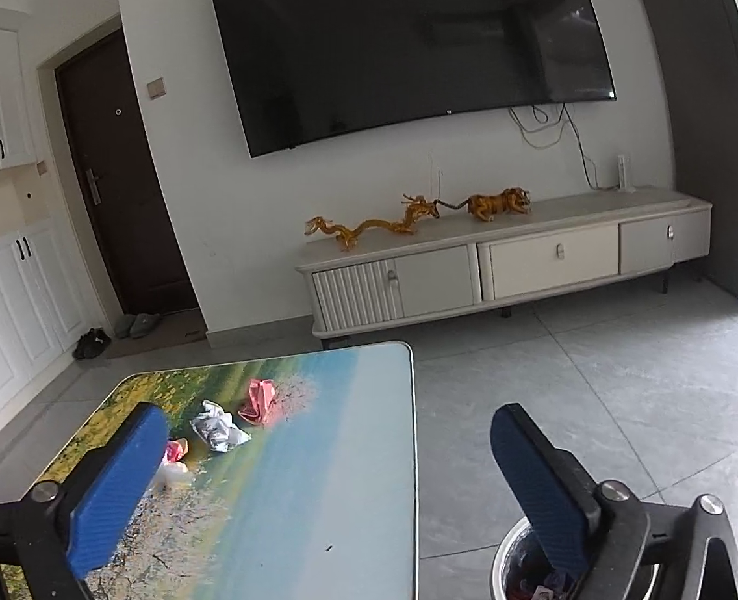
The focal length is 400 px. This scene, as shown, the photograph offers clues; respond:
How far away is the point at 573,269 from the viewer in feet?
4.560

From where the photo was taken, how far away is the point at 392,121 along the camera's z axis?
55.52 inches

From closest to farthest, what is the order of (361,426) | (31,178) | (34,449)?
(361,426) → (34,449) → (31,178)

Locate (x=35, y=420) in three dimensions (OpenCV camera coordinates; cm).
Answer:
(-169.6, 63.9, 145.7)

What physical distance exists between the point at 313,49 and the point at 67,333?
2.226 m

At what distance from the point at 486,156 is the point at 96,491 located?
166.0 cm

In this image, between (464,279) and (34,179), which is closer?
(464,279)

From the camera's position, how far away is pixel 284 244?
1.648m

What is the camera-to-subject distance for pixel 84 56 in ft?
5.812

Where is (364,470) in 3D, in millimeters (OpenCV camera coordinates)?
(-2, 185, 409)

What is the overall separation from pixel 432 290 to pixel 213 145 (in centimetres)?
106.6

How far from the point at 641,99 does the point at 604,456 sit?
158.5 centimetres

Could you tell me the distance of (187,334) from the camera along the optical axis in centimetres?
207.6

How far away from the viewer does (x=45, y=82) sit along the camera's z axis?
5.604 feet

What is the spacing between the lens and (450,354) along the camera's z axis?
56.08 inches

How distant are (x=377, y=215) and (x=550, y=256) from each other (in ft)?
2.278

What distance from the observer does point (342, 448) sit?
44.9 cm

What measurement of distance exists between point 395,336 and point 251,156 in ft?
3.102

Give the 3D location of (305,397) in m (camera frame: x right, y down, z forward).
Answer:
(-0.089, 0.140, 0.559)

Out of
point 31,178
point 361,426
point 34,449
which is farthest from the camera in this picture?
point 31,178

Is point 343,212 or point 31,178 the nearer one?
point 343,212

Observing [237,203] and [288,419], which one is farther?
[237,203]

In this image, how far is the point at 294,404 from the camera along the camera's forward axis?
54.6 centimetres
